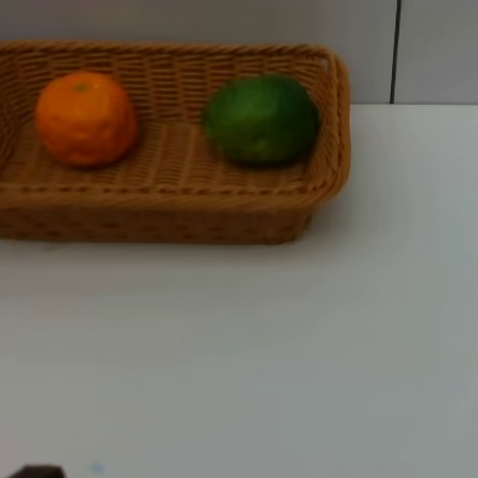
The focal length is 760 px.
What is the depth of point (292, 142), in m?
0.57
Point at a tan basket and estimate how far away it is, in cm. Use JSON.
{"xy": [172, 192], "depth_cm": 48.6}
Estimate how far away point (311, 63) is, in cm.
61.7
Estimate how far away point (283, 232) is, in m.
0.53
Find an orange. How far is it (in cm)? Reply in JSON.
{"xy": [86, 124], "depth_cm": 55.6}
